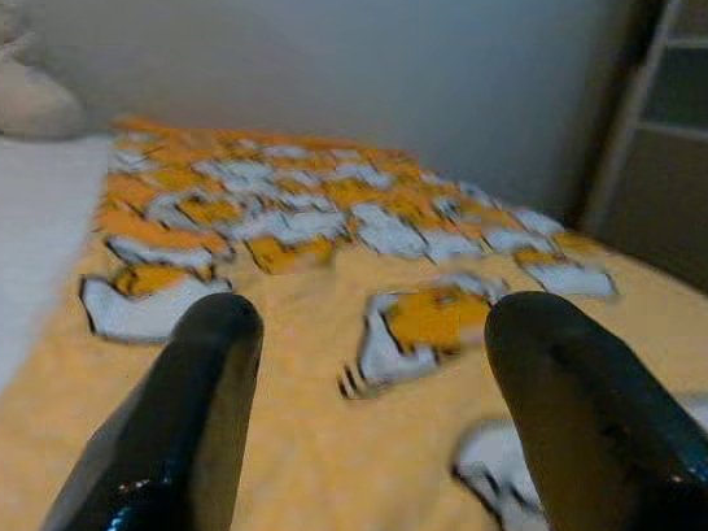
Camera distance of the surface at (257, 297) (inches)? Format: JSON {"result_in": 20.1}
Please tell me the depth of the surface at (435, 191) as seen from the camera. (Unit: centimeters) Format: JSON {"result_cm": 107.6}
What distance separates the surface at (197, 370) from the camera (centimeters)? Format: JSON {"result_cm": 7.1}
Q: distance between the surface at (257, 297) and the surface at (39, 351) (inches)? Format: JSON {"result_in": 7.5}
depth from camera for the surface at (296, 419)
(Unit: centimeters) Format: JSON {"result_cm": 35.8}
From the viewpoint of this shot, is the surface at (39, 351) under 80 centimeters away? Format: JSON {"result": true}
